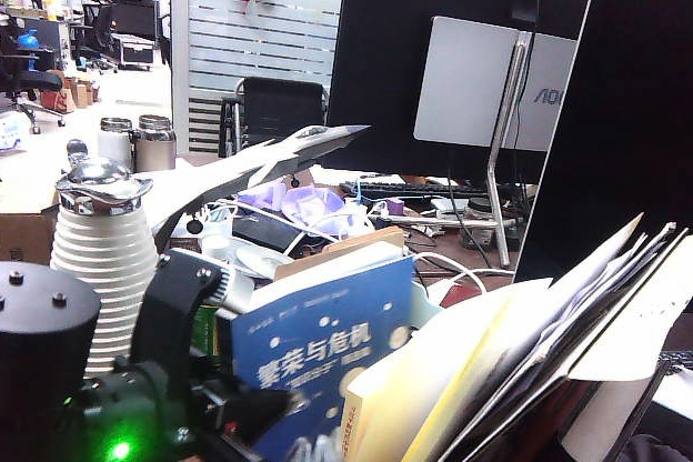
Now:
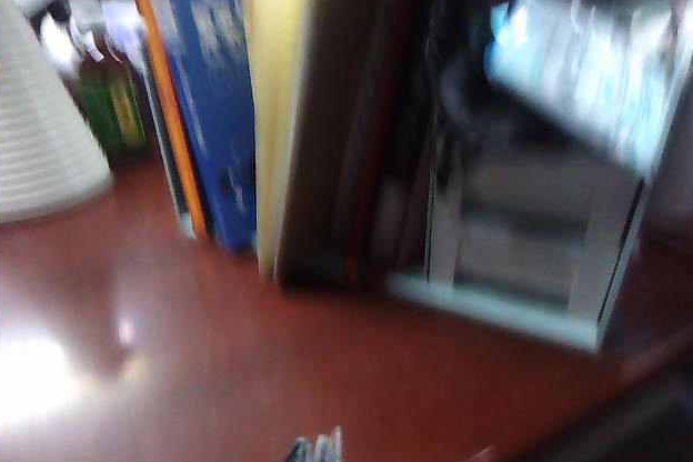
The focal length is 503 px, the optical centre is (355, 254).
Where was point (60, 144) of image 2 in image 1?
hidden
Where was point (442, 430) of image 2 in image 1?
out of view
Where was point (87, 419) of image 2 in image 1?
out of view
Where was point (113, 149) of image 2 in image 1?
hidden
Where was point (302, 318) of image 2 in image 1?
out of view
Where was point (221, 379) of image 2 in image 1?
out of view
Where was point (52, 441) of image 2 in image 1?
out of view
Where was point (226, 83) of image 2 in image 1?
[311, 428]
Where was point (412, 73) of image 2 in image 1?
out of view
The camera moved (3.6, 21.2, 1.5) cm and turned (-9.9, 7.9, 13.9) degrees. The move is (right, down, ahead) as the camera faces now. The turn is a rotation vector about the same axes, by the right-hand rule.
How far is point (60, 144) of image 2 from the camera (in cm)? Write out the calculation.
In image 1: hidden, so can't triangulate
Estimated depth: about 51.2 cm
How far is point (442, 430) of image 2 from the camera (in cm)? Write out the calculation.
In image 1: out of view, so can't triangulate
Estimated depth: about 27.4 cm
